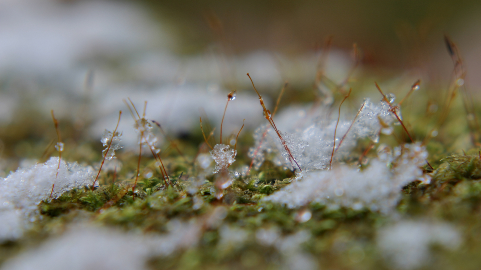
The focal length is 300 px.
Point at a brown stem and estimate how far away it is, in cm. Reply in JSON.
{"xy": [107, 151], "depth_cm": 4.4}
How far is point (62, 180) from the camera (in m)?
0.04
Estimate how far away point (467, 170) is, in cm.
3.9
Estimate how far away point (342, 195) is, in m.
0.04
